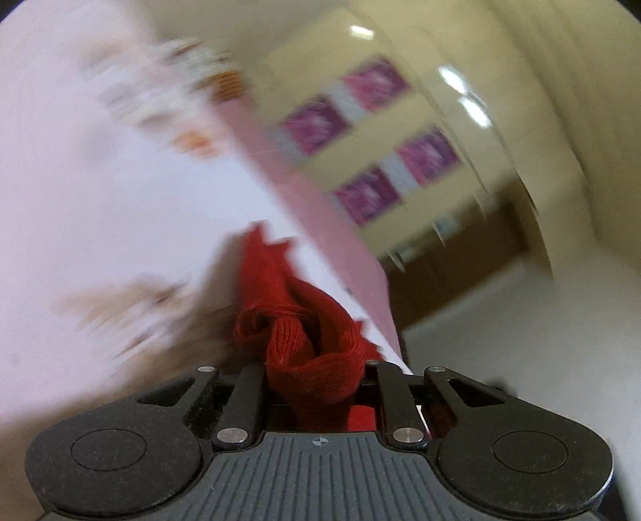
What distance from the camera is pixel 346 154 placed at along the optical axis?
221.3 cm

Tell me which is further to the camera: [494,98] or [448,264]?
[448,264]

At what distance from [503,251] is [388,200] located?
1418 mm

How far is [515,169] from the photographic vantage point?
202.6cm

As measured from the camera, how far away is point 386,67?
1.806m

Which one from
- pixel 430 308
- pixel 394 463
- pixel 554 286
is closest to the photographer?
pixel 394 463

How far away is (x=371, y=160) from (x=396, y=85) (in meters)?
0.657

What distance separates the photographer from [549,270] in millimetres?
2274

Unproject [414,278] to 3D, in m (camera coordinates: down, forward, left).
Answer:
(0.019, 2.931, -0.972)

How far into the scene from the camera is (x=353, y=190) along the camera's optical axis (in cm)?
236.3

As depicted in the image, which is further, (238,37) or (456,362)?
(456,362)

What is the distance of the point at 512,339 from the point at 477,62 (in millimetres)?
2316

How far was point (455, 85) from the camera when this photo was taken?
1766 mm

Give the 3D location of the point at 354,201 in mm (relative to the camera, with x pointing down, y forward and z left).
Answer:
(-620, 2408, -296)

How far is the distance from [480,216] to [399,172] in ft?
3.182

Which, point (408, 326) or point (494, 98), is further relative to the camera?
point (408, 326)

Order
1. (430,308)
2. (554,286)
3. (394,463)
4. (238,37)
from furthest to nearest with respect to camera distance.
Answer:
(430,308) > (554,286) > (238,37) > (394,463)

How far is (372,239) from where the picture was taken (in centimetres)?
256.5

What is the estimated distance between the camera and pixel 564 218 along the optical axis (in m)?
2.077

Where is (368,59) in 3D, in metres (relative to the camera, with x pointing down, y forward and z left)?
(-1.637, 1.791, -0.379)

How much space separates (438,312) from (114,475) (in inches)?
132.46

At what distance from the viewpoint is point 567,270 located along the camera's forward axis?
209.7 centimetres

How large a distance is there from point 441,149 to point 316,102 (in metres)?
1.053
